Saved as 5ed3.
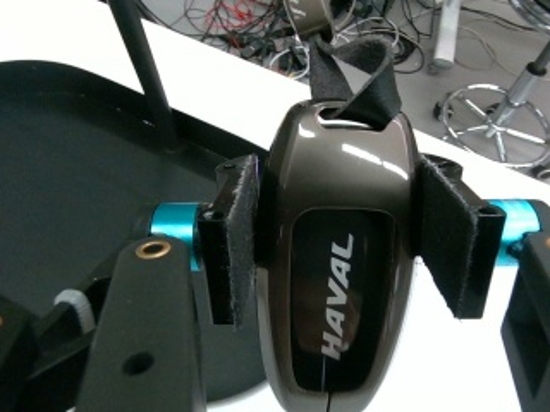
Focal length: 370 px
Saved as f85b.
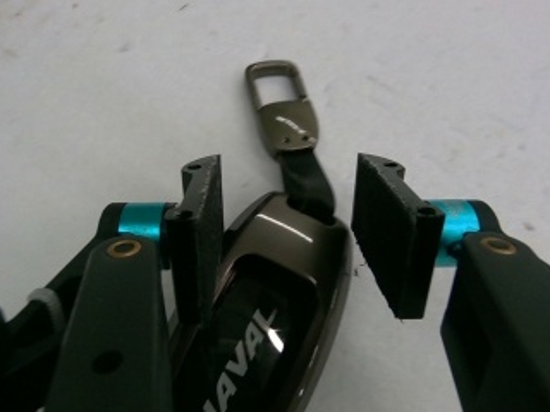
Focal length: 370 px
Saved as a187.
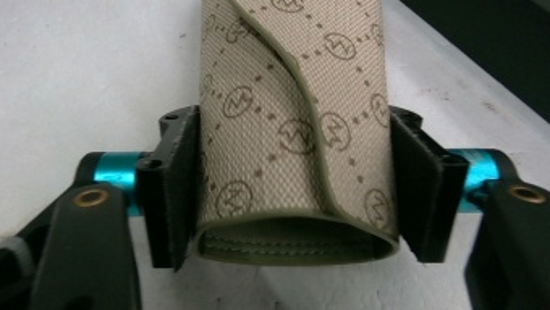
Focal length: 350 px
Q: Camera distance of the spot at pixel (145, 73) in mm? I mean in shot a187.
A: 123 mm
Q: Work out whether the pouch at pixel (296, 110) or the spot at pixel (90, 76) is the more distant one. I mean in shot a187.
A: the spot at pixel (90, 76)
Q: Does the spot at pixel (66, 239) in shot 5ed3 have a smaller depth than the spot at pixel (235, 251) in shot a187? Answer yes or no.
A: no
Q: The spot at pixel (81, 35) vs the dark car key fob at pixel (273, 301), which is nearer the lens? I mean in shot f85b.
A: the dark car key fob at pixel (273, 301)
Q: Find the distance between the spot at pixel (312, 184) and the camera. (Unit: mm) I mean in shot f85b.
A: 110 mm
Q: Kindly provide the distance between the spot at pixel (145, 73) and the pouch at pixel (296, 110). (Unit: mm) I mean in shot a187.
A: 71 mm
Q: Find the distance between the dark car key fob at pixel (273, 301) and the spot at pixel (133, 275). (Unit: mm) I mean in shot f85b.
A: 37 mm
